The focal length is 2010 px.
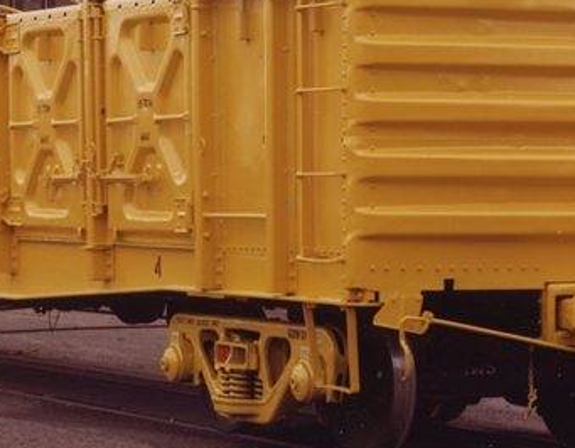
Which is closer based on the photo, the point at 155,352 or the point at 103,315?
the point at 155,352

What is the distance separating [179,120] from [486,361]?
7.97 ft

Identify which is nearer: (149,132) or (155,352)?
(149,132)

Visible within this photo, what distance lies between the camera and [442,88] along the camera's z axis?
1148 centimetres

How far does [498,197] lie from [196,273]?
197cm

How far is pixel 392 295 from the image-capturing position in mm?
11312

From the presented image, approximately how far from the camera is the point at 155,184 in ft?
42.8

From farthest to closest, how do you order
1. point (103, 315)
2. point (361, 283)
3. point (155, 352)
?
point (103, 315) → point (155, 352) → point (361, 283)

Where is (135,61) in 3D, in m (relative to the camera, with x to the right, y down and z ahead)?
(-1.00, -1.07, 13.17)

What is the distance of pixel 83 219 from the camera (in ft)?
45.2

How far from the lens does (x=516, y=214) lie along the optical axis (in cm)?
1166

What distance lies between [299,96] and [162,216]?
1.68 metres

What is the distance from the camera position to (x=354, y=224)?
11240 mm

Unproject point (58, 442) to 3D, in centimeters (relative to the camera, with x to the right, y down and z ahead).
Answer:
(-143, 136, 1261)

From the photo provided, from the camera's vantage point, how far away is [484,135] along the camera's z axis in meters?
11.6

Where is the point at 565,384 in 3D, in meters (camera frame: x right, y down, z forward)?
(1.73, 1.00, 12.70)

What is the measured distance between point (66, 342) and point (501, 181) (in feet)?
30.3

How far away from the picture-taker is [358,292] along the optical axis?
37.0 ft

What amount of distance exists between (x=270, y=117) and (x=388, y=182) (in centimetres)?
88

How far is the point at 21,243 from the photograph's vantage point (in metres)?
14.7

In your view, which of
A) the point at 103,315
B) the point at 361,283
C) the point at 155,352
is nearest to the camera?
the point at 361,283

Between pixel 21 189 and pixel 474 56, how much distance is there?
173 inches

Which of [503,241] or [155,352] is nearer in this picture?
[503,241]
